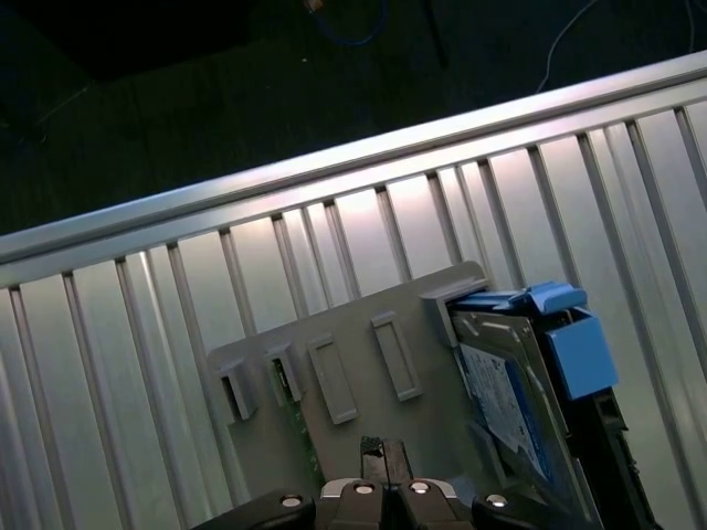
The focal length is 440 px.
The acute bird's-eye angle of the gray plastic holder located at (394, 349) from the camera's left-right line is 70 degrees.
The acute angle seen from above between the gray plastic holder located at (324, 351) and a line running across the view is 71 degrees.
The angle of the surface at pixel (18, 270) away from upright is 90 degrees.
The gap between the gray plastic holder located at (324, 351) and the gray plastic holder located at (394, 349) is 27 mm.
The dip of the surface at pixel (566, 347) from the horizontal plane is 5 degrees.
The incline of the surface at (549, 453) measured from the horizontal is 90 degrees.
